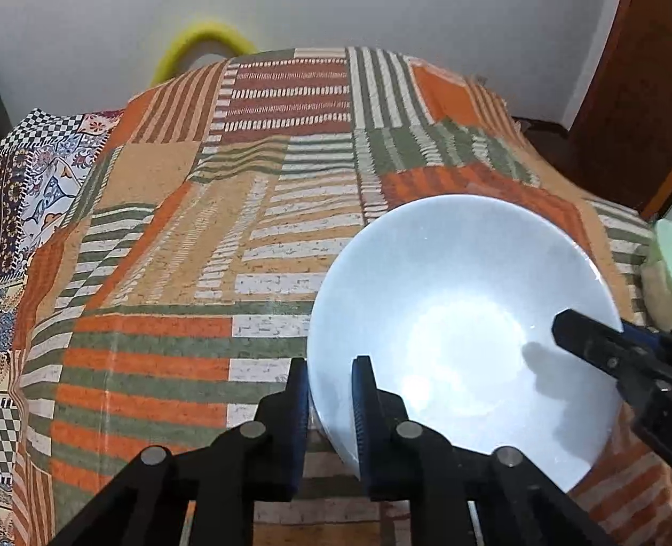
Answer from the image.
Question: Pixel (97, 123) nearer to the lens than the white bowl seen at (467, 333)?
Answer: no

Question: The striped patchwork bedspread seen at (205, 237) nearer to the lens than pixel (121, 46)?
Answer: yes

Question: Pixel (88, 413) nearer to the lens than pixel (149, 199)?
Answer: yes

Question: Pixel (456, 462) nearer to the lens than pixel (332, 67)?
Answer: yes

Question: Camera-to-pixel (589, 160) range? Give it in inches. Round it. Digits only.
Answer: 59

